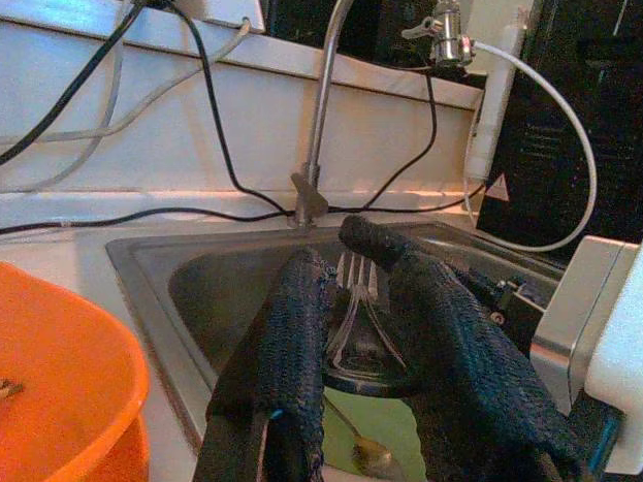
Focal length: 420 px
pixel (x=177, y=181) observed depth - 0.533 m.
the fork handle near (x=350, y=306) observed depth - 0.104 m.
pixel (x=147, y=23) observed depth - 0.430 m.
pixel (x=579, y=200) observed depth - 0.575 m.
